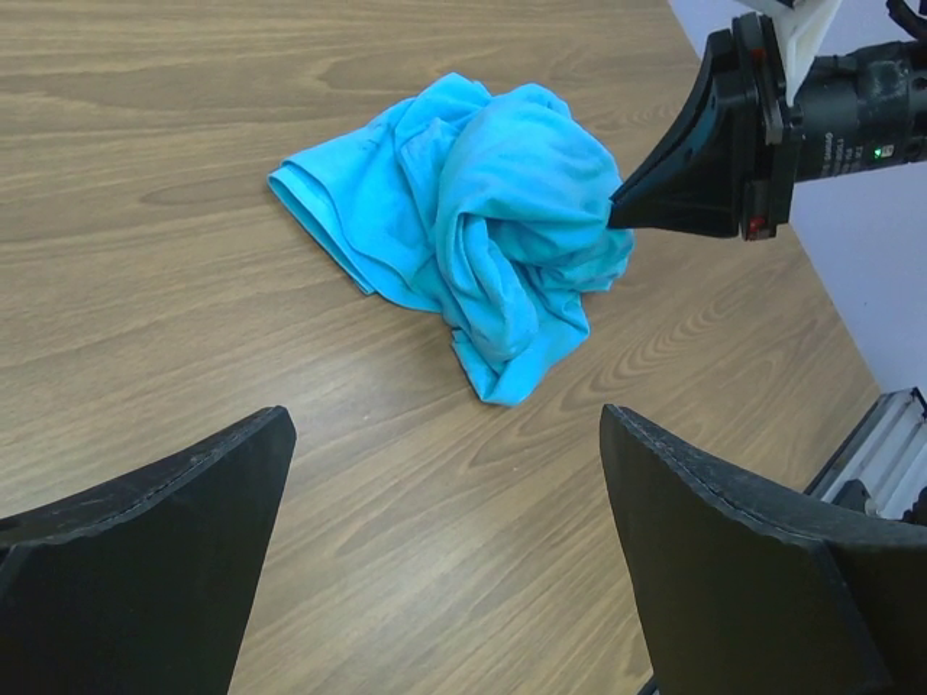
From where the picture was taken, the cloth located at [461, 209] is about 0.318 m away.
